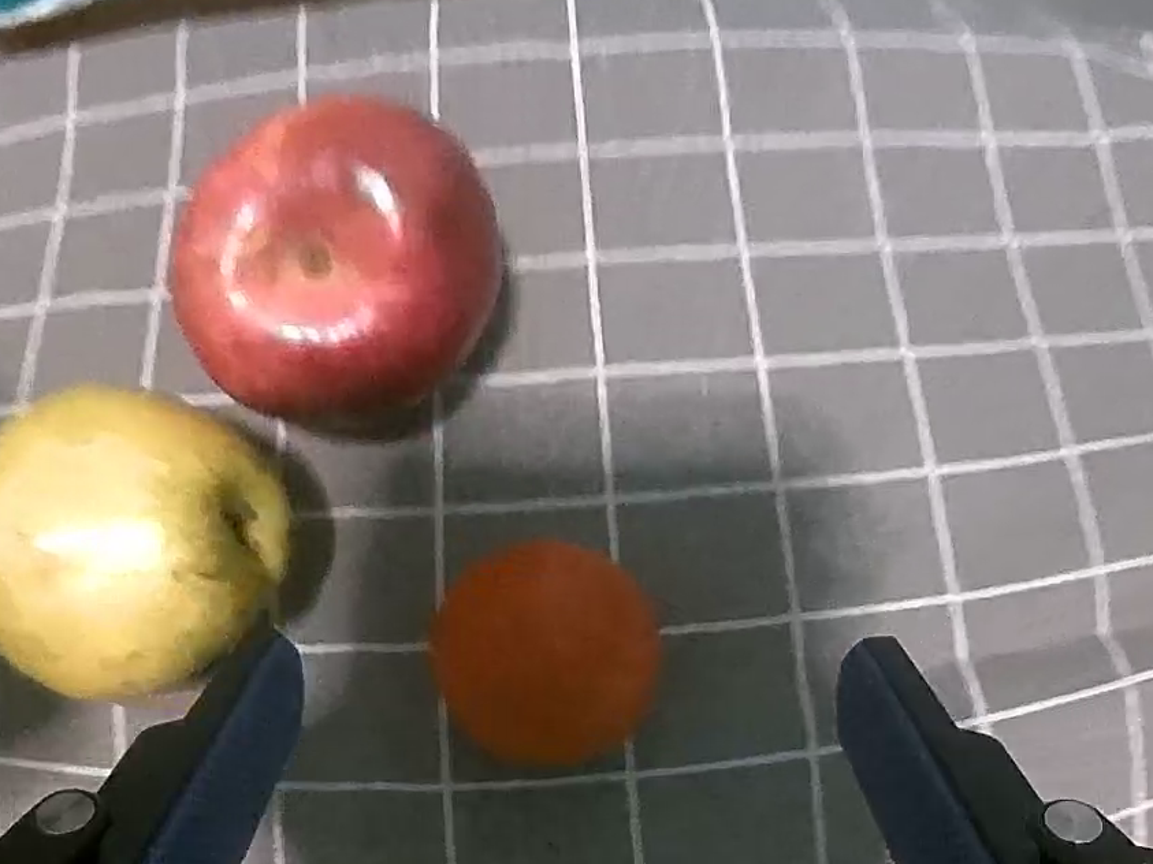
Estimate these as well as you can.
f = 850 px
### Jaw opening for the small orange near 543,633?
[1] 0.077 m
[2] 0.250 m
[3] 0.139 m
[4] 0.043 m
4

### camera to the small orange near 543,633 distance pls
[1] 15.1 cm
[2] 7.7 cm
1

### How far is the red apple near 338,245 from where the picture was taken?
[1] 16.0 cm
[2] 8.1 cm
1

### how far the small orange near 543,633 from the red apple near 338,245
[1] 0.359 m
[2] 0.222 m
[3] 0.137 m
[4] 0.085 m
4

